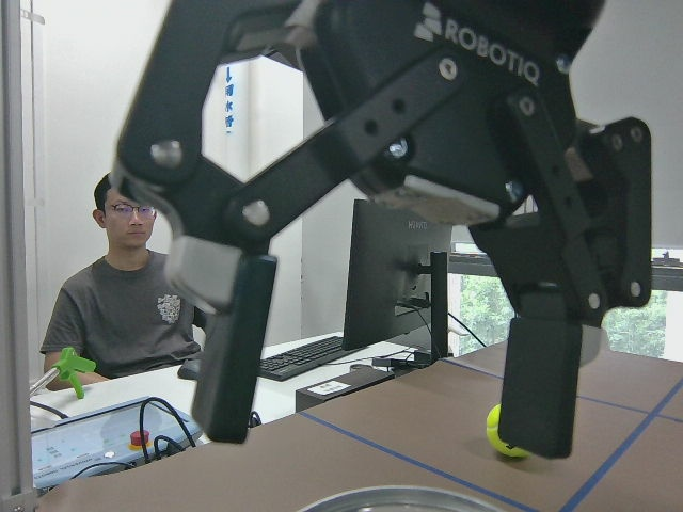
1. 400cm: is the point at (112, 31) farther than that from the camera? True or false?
False
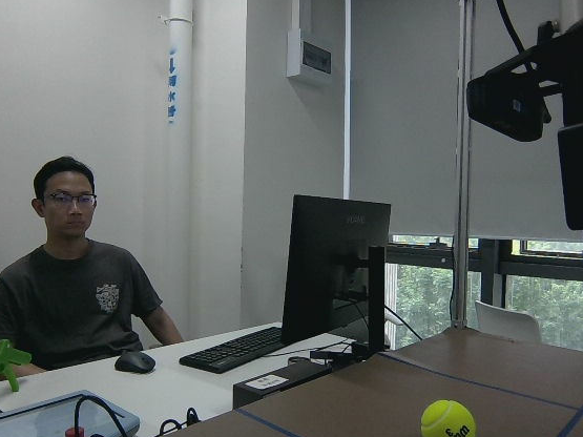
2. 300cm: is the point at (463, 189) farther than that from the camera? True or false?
False
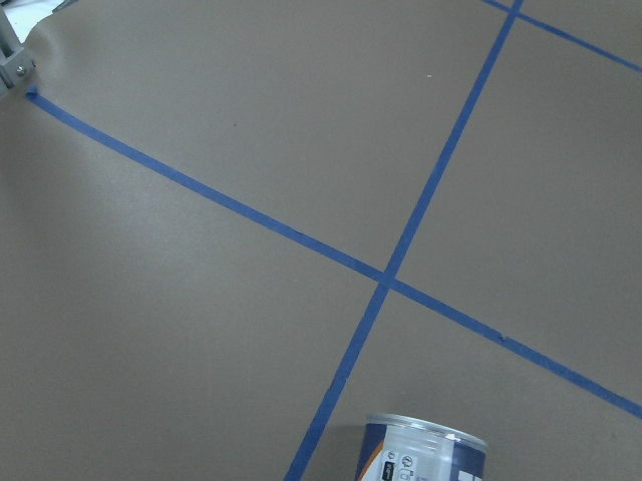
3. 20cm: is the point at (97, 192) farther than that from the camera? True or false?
True
